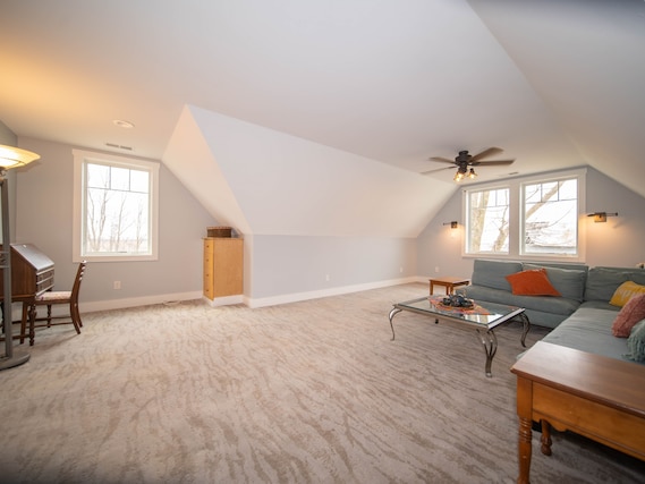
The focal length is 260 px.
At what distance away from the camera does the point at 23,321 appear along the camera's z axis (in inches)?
115

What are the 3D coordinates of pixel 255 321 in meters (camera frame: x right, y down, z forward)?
(-0.97, 1.15, 3.85)

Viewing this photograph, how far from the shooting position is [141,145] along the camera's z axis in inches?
160

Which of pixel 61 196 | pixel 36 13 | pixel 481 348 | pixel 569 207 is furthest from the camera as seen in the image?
pixel 569 207

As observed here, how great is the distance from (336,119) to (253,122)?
1018 millimetres

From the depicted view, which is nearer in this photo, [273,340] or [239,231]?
[273,340]

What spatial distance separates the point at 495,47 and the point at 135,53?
268 cm

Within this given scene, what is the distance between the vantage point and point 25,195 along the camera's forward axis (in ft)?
12.5

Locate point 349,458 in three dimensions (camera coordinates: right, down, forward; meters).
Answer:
(0.15, 1.18, 1.44)

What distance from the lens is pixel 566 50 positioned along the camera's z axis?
154 centimetres

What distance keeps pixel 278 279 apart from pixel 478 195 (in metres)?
5.32

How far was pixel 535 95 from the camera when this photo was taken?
250 cm

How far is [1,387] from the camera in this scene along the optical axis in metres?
2.11

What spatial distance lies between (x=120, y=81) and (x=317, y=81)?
179cm

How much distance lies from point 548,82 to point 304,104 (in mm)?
2117

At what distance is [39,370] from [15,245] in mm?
1520

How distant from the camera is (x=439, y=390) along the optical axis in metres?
2.08

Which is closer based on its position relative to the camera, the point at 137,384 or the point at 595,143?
the point at 137,384

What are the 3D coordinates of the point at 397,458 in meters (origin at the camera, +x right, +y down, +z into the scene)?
(0.41, 1.19, 1.44)

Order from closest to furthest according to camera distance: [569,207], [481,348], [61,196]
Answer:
[481,348] → [61,196] → [569,207]

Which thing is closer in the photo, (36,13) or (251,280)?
(36,13)

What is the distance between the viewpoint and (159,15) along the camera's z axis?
1.69 m

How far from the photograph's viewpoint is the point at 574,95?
6.85 feet
